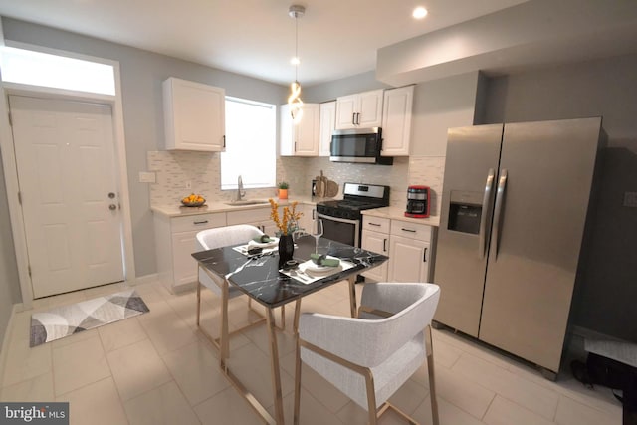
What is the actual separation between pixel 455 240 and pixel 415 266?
601 millimetres

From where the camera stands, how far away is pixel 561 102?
8.17ft

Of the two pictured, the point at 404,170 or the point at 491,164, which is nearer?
the point at 491,164

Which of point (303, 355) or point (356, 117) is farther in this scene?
point (356, 117)

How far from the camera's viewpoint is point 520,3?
2080 mm

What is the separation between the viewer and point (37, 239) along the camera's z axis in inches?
114

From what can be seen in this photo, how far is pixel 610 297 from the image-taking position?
2.42m

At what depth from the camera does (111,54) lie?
9.76ft

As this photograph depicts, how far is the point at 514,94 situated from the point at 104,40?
13.3 ft

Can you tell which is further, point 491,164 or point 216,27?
point 216,27

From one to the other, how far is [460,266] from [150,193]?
3.34 meters

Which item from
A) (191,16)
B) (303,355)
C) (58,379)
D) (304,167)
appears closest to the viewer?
(303,355)

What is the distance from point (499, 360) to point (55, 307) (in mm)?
4003

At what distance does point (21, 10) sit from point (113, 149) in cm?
127

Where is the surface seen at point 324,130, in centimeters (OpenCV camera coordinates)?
(9, -116, 411)

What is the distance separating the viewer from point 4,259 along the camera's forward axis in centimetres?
253

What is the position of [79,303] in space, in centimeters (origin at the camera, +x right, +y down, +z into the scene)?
(-239, 91, 290)

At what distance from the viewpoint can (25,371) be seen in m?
1.96

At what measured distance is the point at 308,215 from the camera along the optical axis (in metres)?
4.06

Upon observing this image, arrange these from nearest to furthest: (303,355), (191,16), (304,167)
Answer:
(303,355) → (191,16) → (304,167)

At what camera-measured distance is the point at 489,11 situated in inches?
86.8

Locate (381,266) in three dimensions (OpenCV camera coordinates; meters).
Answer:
(0.70, 0.60, 3.22)

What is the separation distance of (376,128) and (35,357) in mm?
3646
